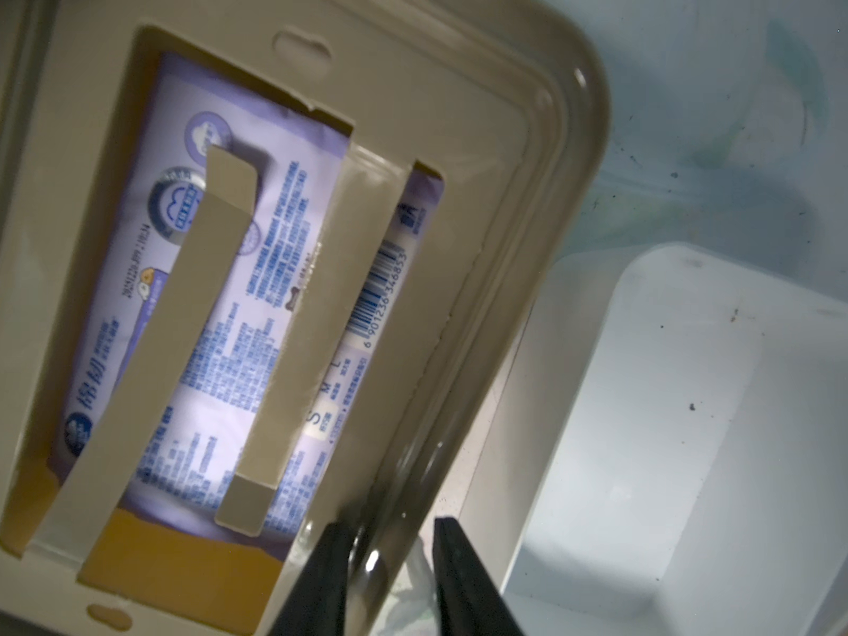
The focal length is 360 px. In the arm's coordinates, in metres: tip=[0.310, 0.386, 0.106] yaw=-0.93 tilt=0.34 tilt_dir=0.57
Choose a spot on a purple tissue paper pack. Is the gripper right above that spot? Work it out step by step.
Purple tissue paper pack: pixel (254, 275)
Going straight down, the gripper lands at: (384, 532)
Error right in the image ≈ -0.036 m
Error up in the image ≈ 0.063 m
Image right, in the arm's axes = (cos(yaw), sin(yaw)) = (cos(-0.93), sin(-0.93)) = (0.598, -0.802)
Image up, in the arm's axes = (-sin(yaw), cos(yaw)) = (0.802, 0.598)
Move = error right * image right + error up * image up = -0.036 * (0.598, -0.802) + 0.063 * (0.802, 0.598) = (0.029, 0.067) m
Target = tip + move = (0.310, 0.386) + (0.029, 0.067) = (0.339, 0.453) m
Distance to move = sqrt(0.029^2 + 0.067^2) = 0.073 m
Lined up (within 0.02 m)? 0.073 >= 0.02, so no
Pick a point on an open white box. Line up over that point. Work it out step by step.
Open white box: pixel (694, 413)
Going straight down, the gripper lands at: (384, 532)
Error right in the image ≈ 0.169 m
Error up in the image ≈ -0.003 m
Image right, in the arm's axes = (cos(yaw), sin(yaw)) = (cos(-0.93), sin(-0.93)) = (0.598, -0.802)
Image up, in the arm's axes = (-sin(yaw), cos(yaw)) = (0.802, 0.598)
Move = error right * image right + error up * image up = 0.169 * (0.598, -0.802) + (-0.003) * (0.802, 0.598) = (0.099, -0.137) m
Target = tip + move = (0.310, 0.386) + (0.099, -0.137) = (0.409, 0.249) m
Distance to move = sqrt(0.099^2 + (-0.137)^2) = 0.169 m
Lined up to begin with (within 0.02 m)? 0.169 >= 0.02, so no
